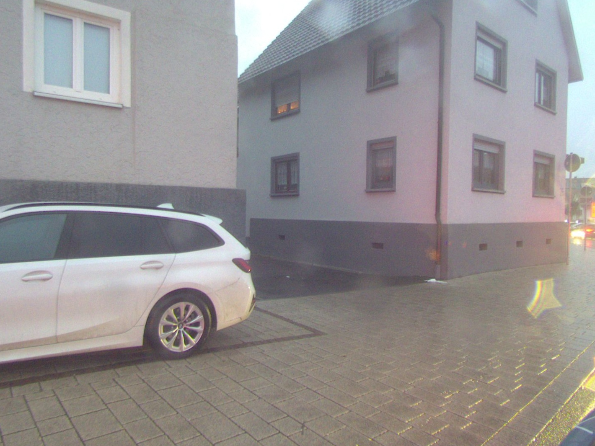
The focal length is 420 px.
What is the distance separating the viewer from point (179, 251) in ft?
13.1

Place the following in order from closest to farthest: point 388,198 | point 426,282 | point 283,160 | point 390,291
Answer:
1. point 390,291
2. point 426,282
3. point 388,198
4. point 283,160

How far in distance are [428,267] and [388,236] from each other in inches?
54.3

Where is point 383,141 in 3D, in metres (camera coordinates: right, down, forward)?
(2.38, -2.20, 11.96)

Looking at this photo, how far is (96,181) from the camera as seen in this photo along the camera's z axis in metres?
5.39

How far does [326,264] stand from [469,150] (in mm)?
5138

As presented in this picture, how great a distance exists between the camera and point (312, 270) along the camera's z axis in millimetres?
11337

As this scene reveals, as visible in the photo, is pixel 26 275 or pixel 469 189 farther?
pixel 469 189

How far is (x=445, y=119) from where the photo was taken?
34.2ft

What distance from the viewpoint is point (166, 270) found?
384 centimetres

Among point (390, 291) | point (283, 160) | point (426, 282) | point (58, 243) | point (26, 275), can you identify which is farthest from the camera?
point (283, 160)

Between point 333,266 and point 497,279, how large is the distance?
4491 mm

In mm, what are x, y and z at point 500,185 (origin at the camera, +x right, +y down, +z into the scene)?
(5696, -1031, 12430)

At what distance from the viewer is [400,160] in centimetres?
1137

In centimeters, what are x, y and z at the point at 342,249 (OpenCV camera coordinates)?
(133, 78, 1287)

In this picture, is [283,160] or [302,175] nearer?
[302,175]

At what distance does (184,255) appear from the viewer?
402cm

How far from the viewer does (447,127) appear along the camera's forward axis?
1043 centimetres

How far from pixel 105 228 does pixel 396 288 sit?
6355 mm

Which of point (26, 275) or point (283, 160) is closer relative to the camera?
point (26, 275)

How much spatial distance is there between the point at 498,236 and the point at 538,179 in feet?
12.6

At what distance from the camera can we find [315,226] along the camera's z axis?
13.8 meters

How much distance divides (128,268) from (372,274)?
311 inches
